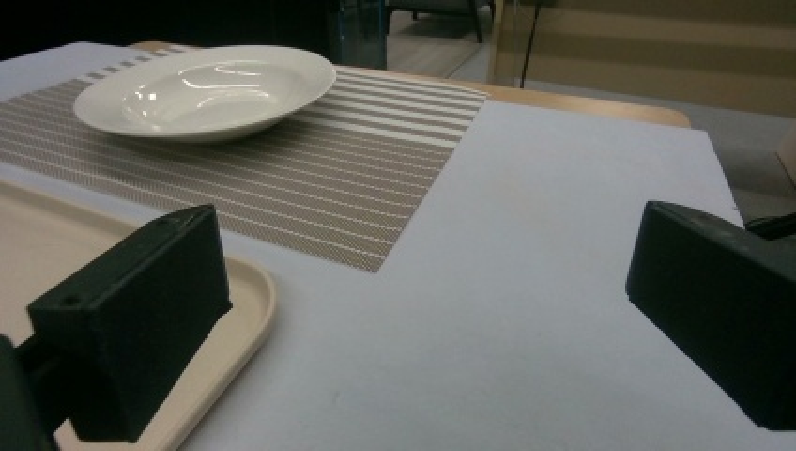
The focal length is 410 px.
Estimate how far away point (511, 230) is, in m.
0.248
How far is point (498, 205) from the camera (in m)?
0.268
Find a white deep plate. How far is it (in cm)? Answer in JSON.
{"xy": [211, 94], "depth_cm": 40.3}
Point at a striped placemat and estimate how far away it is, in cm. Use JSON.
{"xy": [316, 186], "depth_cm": 28.7}
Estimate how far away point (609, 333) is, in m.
0.187
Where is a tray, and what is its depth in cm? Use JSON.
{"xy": [57, 233], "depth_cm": 24.3}
